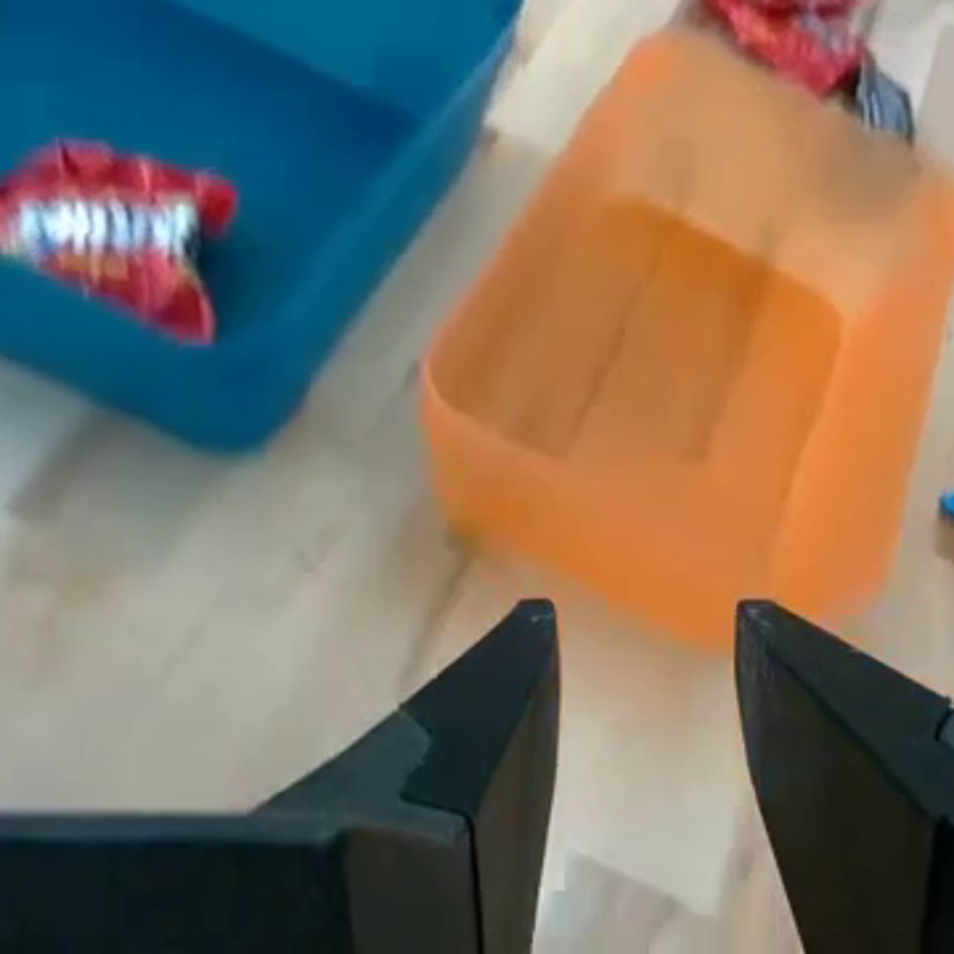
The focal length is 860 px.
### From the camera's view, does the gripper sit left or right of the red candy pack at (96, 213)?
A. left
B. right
B. right

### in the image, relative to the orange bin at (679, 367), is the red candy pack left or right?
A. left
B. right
A. left

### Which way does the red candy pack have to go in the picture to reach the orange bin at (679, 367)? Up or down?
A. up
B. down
B. down

